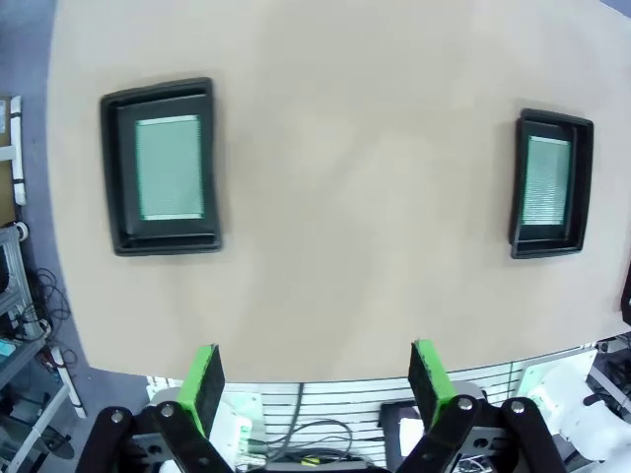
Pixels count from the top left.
### Find the depth of point (x=385, y=44).
around 35.6 centimeters

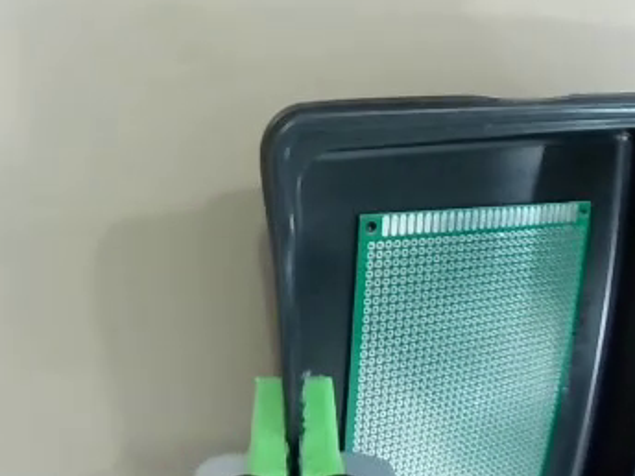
### Find the depth of point (x=508, y=316).
around 17.6 centimeters

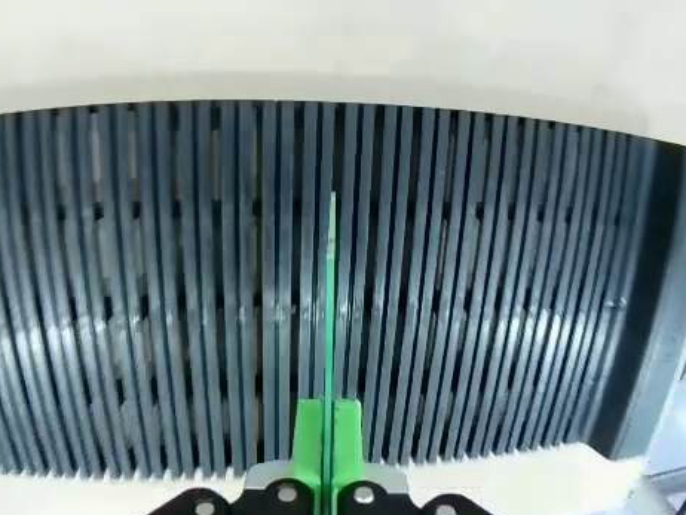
### Find the depth of point (x=250, y=333).
around 22.3 centimeters

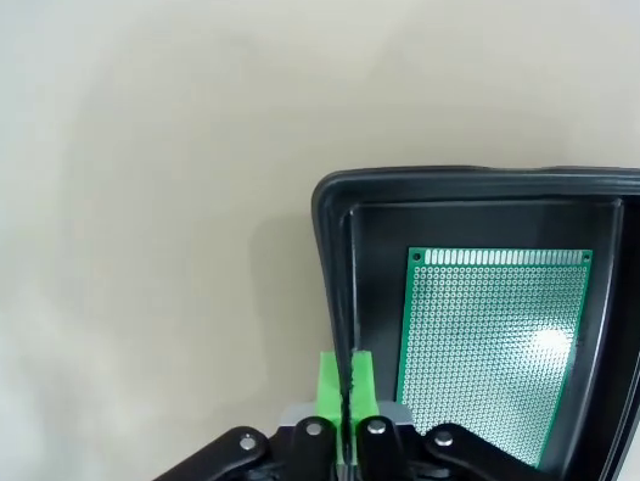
### Find the depth of point (x=51, y=147).
around 14.8 centimeters

